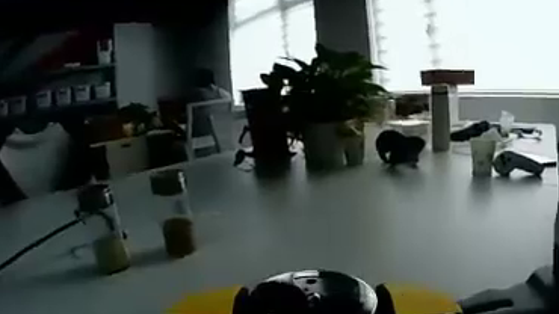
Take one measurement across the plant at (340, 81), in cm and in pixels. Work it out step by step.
Actual size ≈ 29.2 cm
Edge pixels: (286, 107), (375, 65)
Size in the image = √((375 − 286)² + (107 − 65)²) = 98 px
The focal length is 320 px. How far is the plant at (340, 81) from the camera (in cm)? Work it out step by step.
Depth = focal length × actual size ÷ size in the image = 320 × 29.2 ÷ 98 = 95.3 cm
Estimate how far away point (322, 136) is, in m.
0.911
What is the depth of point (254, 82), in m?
3.889
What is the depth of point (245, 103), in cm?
117.7
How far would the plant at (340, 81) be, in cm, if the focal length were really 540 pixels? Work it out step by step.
Depth = focal length × actual size ÷ size in the image = 540 × 29.2 ÷ 98 = 160.9 cm
